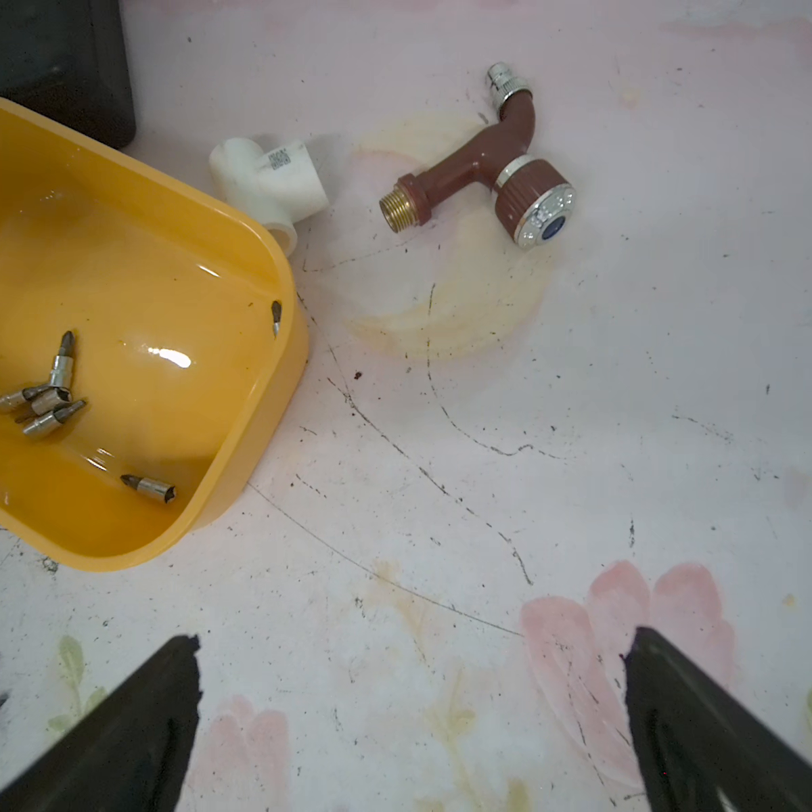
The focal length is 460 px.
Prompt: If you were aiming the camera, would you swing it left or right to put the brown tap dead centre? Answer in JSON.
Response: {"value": "right"}

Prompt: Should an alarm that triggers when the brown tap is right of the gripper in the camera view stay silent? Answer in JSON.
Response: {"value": "no"}

